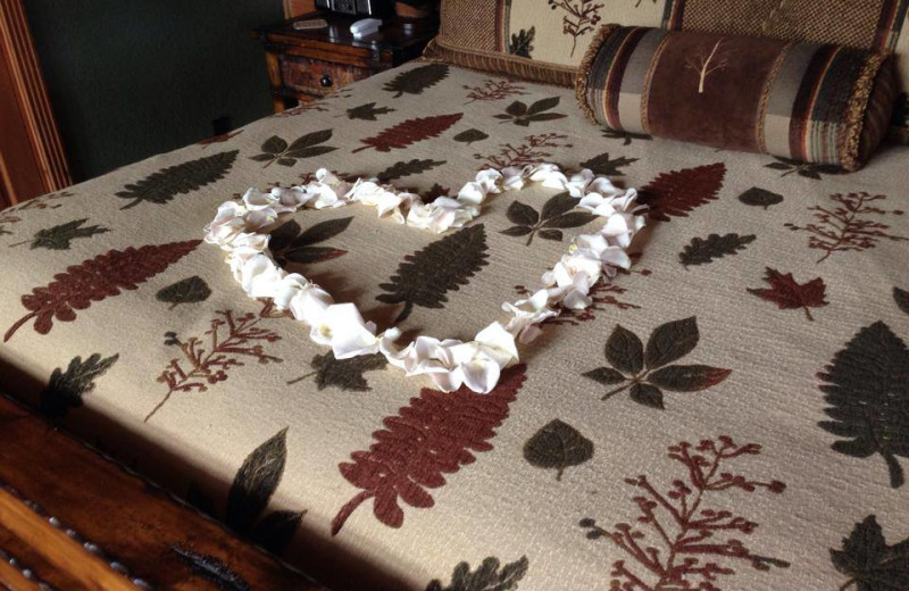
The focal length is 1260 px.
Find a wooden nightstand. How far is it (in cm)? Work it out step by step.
Pixel: (335, 53)
Opposite edges: (269, 67), (435, 33)
Size in pixels = √((435 − 269)² + (67 − 33)²) = 169 px
Physical size ≈ 39.7 cm
Distance = focal length × physical size / size in pixels = 1260 × 39.7 / 169 = 296.0 cm
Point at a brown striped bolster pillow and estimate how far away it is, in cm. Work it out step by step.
Pixel: (740, 93)
Opposite edges: (578, 73), (892, 109)
Size in pixels = √((892 − 578)² + (109 − 73)²) = 316 px
Physical size ≈ 50.5 cm
Distance = focal length × physical size / size in pixels = 1260 × 50.5 / 316 = 201.4 cm
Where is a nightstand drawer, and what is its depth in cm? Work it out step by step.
Pixel: (317, 74)
Opposite edges: (281, 72), (368, 76)
Size in pixels = √((368 − 281)² + (76 − 72)²) = 87 px
Physical size ≈ 21.0 cm
Distance = focal length × physical size / size in pixels = 1260 × 21.0 / 87 = 304.1 cm
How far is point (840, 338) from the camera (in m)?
1.539
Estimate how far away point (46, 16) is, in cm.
297.6
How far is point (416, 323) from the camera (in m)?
1.599
